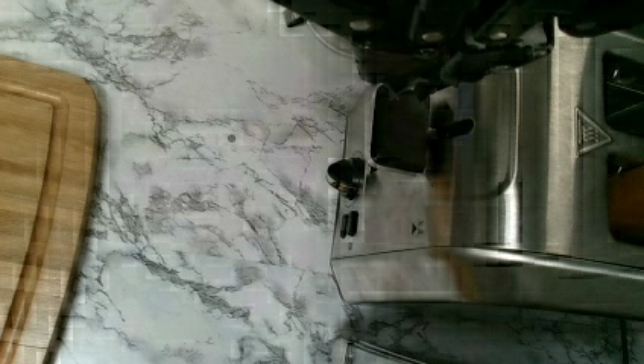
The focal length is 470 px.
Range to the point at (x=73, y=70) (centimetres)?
32.2 centimetres
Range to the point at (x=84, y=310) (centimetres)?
29.4 centimetres
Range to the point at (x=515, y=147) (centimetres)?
19.3 centimetres
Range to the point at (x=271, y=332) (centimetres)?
32.5 centimetres
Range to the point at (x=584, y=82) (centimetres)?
20.5 centimetres
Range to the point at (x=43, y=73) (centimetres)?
29.8 centimetres
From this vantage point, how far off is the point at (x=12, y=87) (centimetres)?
29.2 centimetres
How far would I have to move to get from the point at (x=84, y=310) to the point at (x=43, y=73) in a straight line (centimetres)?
15.2 centimetres
